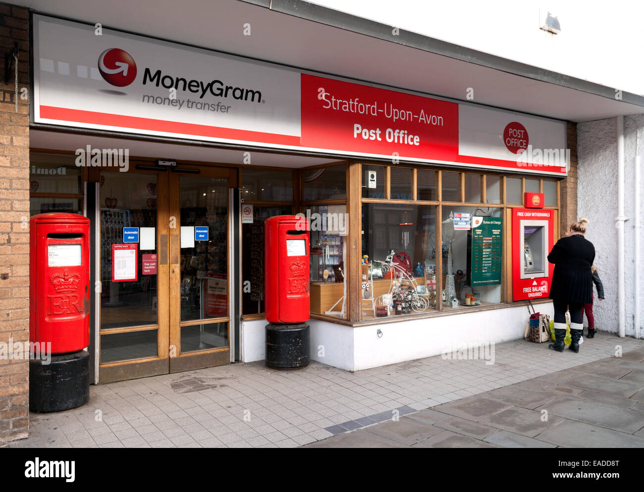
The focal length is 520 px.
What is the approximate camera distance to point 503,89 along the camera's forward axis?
7.42 meters

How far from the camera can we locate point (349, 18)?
5.00 meters

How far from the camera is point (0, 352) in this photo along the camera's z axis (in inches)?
173

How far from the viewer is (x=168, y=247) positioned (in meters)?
6.55

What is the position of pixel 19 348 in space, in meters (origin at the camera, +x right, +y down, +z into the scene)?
(-2.59, 0.87, 4.46)

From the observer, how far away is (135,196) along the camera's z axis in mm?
6355

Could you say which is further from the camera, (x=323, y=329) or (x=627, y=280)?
(x=627, y=280)

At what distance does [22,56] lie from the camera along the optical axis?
176 inches

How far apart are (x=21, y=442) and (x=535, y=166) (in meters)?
8.34

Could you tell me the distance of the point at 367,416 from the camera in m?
5.09

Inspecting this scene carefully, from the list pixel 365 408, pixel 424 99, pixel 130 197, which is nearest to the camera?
pixel 365 408

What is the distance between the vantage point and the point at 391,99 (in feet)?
23.2

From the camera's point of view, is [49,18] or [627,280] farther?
[627,280]

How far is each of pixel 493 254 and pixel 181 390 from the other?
5323 mm

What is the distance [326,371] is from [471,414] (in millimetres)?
2145

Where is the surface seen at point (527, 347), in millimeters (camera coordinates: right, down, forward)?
(3221, 1593, 8188)

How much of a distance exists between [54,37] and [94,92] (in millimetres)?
550

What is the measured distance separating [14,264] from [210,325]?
285 centimetres

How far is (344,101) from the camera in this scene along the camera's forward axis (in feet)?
21.8

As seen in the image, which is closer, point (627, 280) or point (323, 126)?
point (323, 126)

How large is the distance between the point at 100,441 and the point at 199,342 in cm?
249
